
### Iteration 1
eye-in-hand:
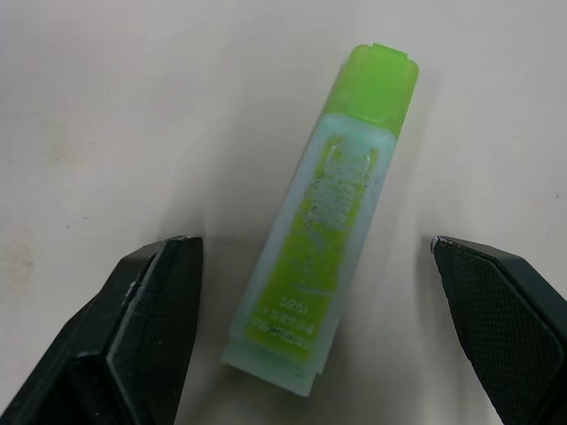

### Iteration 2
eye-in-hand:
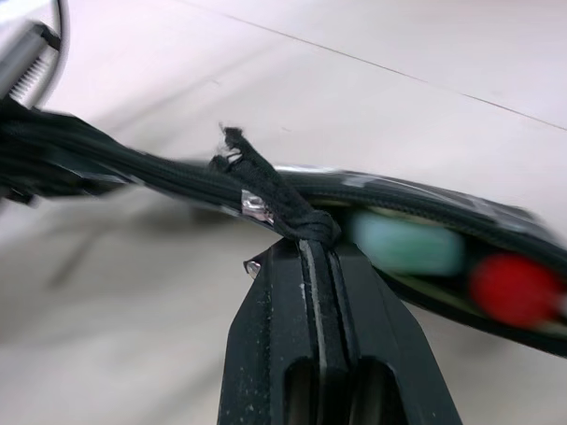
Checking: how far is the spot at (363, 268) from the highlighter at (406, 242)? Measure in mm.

Approximately 33 mm

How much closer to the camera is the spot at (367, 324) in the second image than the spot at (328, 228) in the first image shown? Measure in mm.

26 mm

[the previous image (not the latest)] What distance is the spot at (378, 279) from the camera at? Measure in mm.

Approximately 98 mm

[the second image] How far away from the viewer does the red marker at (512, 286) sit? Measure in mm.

Approximately 95 mm

